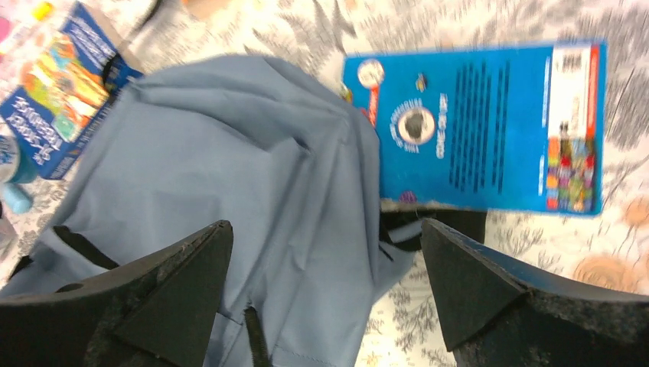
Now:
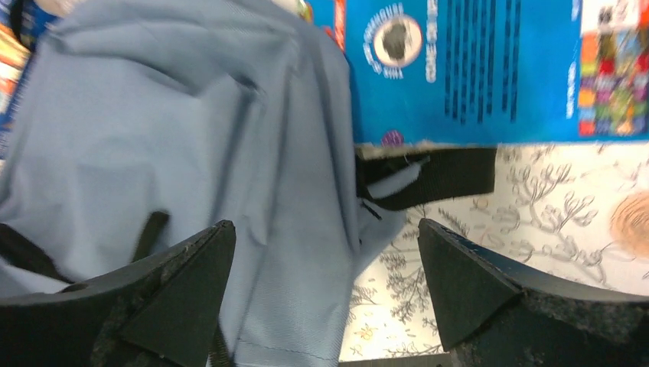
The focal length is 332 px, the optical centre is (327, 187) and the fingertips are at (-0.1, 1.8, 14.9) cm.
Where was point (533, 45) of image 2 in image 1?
[515, 141]
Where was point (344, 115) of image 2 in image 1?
[374, 176]
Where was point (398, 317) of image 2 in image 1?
[400, 347]
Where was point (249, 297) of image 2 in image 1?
[287, 312]
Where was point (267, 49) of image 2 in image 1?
[323, 123]
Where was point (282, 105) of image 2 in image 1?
[332, 165]
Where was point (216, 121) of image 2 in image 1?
[279, 171]
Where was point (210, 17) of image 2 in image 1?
[286, 96]
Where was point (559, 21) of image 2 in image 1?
[533, 126]
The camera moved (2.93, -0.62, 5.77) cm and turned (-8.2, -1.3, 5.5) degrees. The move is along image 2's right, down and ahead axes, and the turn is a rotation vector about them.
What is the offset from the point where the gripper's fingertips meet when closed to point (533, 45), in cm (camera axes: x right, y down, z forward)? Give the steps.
Match in image 1: (515, 141)
Lens distortion: small
Corrected for the turn = (515, 141) rotated by (8.2, 1.3, -5.5) degrees = (524, 71)
Disparity in y = 71 − 45 = 26 px
Pixels from centre = 71 − 187 = -116 px
Depth = (focal length × move down − pixels from centre × move ahead) / disparity = (332 × (-0.62) − (-116) × 5.77) / 26 = (-205.84 − (-669.32)) / 26 = 463.48 / 26 = 17.8 cm
Right of the camera ≈ 11.2 cm
Down from the camera ≈ -7.7 cm
Offset = (right, down, depth) − fingertips = (11.2, -7.7, 17.8) − (-0.1, 1.8, 14.9) = (11.3, -9.5, 2.9) cm
Between the fingers? no
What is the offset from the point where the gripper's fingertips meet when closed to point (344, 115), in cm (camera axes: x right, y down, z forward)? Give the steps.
Match in image 1: (374, 176)
Lens distortion: small
Corrected for the turn = (374, 176) rotated by (8.2, 1.3, -5.5) degrees = (379, 123)
Disparity in x = 379 − 344 = 35 px
Pixels from centre = 379 − 327 = 52 px
Depth = (focal length × move right − pixels from centre × move ahead) / disparity = (332 × 2.93 − 52 × 5.77) / 35 = (972.76 − 300.04) / 35 = 672.72 / 35 = 19.2 cm
Right of the camera = (x − centre x) × depth / focal length = (344 − 327) × 19.2 / 332 = 1.0 cm
Down from the camera = (y − centre y) × depth / focal length = (115 − 187) × 19.2 / 332 = -4.2 cm
Offset = (right, down, depth) − fingertips = (1.0, -4.2, 19.2) − (-0.1, 1.8, 14.9) = (1.1, -6.0, 4.3) cm
Between the fingers? no
